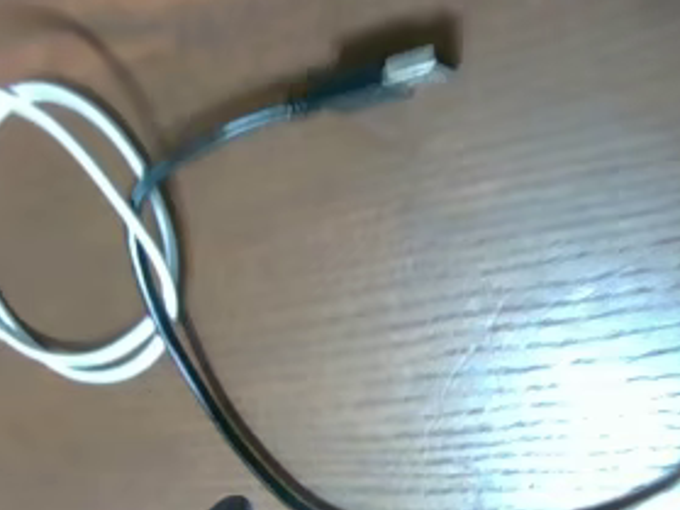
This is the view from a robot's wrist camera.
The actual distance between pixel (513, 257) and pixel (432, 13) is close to 6.2 cm.
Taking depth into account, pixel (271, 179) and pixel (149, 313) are 6.5 cm apart.
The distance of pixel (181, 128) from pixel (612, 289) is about 12.7 cm.
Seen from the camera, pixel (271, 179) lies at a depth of 22.2 cm.
